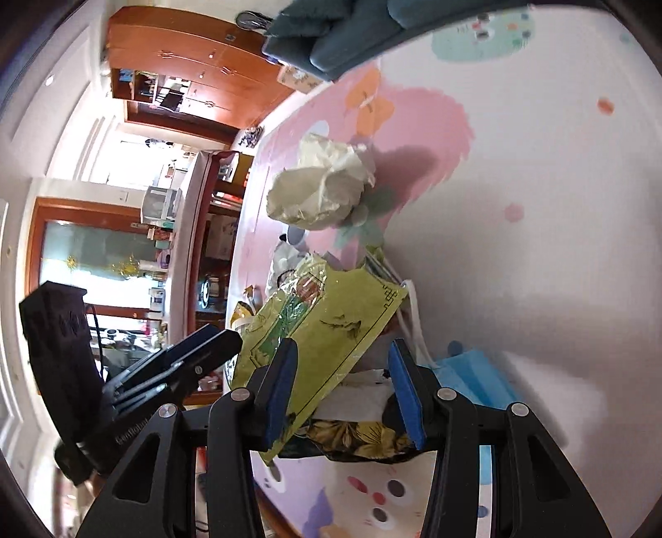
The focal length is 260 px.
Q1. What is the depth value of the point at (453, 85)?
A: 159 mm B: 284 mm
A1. A: 159 mm

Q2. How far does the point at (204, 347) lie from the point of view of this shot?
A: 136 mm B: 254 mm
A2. A: 136 mm

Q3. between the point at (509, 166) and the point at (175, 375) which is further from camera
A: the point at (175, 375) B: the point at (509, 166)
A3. B: the point at (509, 166)

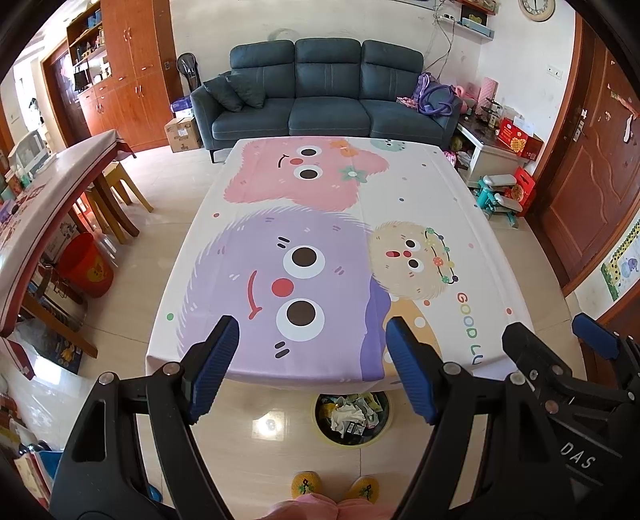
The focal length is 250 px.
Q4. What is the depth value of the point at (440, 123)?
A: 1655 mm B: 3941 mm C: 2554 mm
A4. A: 1655 mm

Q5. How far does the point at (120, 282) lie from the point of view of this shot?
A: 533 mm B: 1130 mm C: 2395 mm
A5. B: 1130 mm

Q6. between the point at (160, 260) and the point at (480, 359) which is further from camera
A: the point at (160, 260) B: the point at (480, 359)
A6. A: the point at (160, 260)

